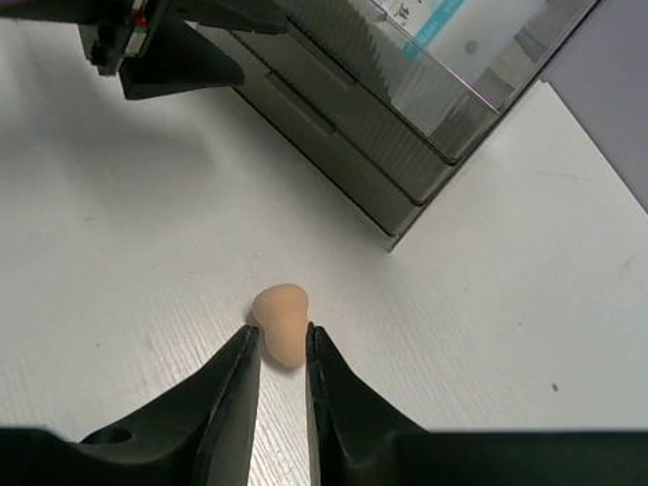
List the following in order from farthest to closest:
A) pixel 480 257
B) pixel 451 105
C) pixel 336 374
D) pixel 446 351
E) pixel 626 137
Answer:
pixel 626 137 → pixel 480 257 → pixel 446 351 → pixel 451 105 → pixel 336 374

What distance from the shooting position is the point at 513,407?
0.407 m

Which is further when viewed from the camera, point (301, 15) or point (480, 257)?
point (480, 257)

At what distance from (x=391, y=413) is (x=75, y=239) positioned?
1.123 feet

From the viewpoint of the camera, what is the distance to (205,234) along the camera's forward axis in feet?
1.327

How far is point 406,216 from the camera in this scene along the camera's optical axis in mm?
421

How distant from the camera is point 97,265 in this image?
0.368 metres

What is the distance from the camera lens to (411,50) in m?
0.331

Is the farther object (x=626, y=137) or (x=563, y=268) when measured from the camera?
(x=626, y=137)

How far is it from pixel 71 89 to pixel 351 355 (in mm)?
305

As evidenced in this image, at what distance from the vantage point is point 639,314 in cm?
48.8

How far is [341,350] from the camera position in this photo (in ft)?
1.281

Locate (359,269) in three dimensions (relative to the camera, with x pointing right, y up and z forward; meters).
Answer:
(0.028, -0.022, 0.428)

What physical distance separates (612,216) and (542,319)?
15.8 centimetres

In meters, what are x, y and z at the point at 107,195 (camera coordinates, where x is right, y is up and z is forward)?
(-0.160, 0.035, 0.396)

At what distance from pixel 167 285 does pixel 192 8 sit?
0.180 meters

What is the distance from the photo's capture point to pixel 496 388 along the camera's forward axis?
412mm

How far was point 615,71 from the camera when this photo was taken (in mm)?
536

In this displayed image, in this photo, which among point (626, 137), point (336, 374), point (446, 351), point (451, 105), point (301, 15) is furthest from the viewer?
point (626, 137)

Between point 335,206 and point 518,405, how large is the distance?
212 mm

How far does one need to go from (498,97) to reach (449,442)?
0.322 metres

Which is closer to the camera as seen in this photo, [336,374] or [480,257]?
[336,374]

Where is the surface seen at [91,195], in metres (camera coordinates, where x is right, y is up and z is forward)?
(-0.170, 0.035, 0.393)
